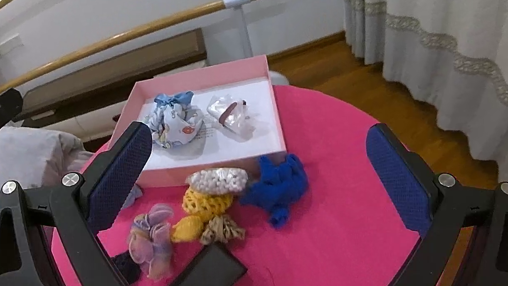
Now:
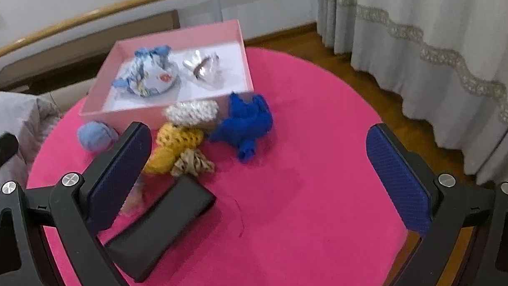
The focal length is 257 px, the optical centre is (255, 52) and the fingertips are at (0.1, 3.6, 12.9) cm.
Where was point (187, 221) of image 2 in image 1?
out of view
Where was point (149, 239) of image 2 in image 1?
out of view
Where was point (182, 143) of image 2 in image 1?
[209, 210]
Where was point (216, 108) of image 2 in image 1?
[245, 177]
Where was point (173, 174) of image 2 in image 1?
[201, 242]
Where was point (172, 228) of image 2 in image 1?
out of view
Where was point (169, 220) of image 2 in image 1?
out of view
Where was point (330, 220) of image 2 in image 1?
[366, 285]
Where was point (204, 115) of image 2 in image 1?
[232, 185]
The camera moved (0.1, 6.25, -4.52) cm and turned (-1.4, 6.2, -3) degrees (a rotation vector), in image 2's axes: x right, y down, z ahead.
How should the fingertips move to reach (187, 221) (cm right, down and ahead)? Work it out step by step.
Same point in image 1: out of view, so can't triangulate
Depth by eye ≈ 21.6 cm
Right of the camera ≈ -7.0 cm
Down from the camera ≈ 17.4 cm
From the fingertips = (right, down, depth) - fingertips = (-7.0, 17.4, 21.6) - (0.1, 3.6, 12.9) = (-7.1, 13.8, 8.7) cm
Between the fingers? no
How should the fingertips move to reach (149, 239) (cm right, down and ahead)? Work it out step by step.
Same point in image 1: out of view, so can't triangulate
Depth by eye ≈ 19.5 cm
Right of the camera ≈ -11.0 cm
Down from the camera ≈ 19.3 cm
From the fingertips = (right, down, depth) - fingertips = (-11.0, 19.3, 19.5) - (0.1, 3.6, 12.9) = (-11.1, 15.7, 6.6) cm
Between the fingers? no
